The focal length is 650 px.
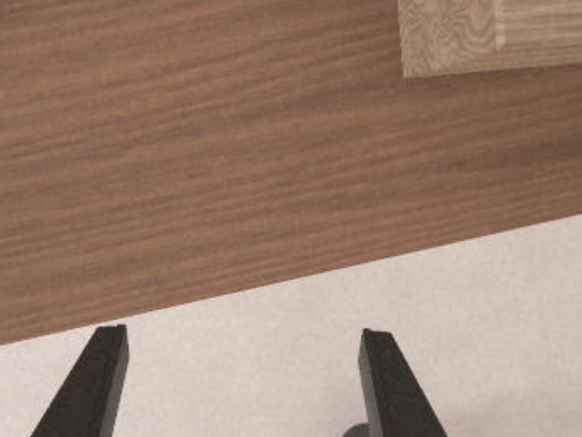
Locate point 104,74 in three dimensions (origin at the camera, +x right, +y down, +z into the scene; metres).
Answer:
(-0.057, -0.044, 0.195)

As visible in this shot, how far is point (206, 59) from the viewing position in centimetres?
19.8

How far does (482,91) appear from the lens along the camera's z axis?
208 millimetres

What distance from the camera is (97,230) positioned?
201 millimetres

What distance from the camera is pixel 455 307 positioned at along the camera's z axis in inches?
42.12

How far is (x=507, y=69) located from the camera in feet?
0.684

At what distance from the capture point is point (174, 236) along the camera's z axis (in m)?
0.204

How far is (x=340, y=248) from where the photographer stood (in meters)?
0.210

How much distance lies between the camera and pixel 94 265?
0.665 ft

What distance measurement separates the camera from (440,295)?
1.065 m
